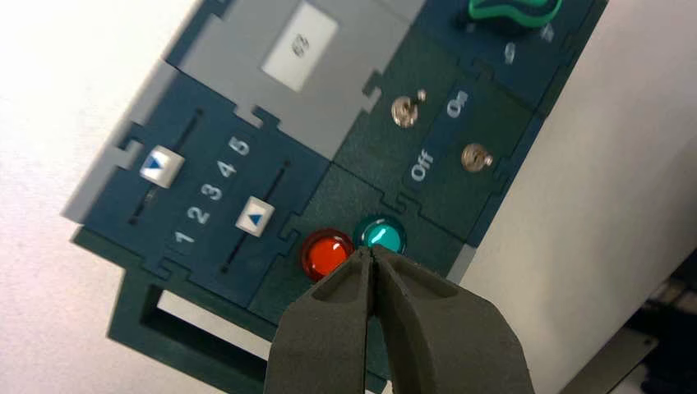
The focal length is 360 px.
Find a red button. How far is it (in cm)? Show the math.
Location: (327, 245)
Endpoints: (304, 270), (341, 233)
Span in the image = √((341 - 304)² + (270 - 233)²) = 52 px
Actual span ≈ 3.1 cm
Depth = focal length · actual span / span in the image = 360 · 3.1 / 52 = 21.5 cm
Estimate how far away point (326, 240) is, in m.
0.209
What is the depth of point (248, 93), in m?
0.206
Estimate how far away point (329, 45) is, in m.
0.214
